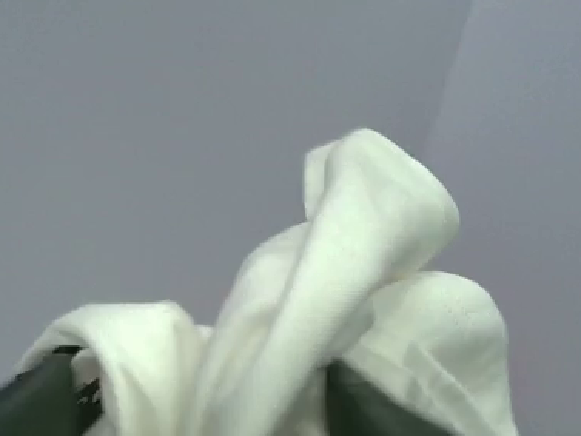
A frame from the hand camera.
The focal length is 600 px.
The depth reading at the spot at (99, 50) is 455 millimetres.
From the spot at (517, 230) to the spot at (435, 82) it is 233 millimetres.
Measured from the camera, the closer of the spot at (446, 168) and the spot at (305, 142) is the spot at (305, 142).
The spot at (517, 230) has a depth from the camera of 865 millimetres.
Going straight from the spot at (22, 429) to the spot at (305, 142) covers 596 millimetres.
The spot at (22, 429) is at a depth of 101 millimetres.
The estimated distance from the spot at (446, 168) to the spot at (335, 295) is 825 millimetres.
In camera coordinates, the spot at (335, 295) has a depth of 128 millimetres.
